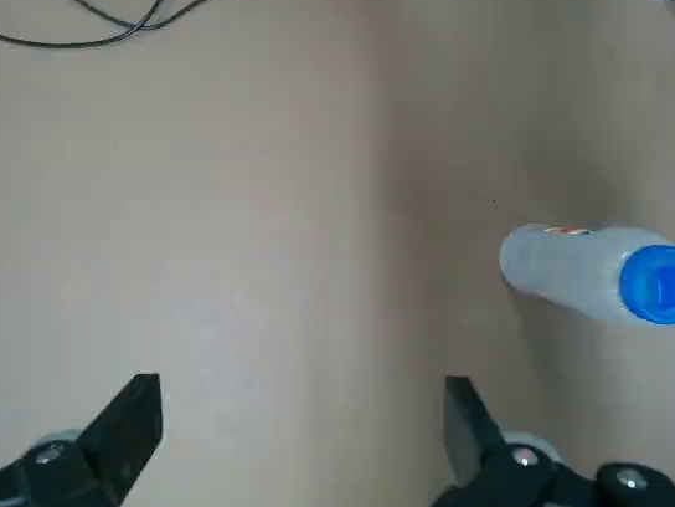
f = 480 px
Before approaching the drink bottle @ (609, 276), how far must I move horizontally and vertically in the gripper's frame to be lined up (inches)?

Right by 9.5 inches and down by 0.9 inches

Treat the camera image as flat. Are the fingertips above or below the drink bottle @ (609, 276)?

Below

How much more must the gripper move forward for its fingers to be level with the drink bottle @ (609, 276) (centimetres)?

25.6 centimetres

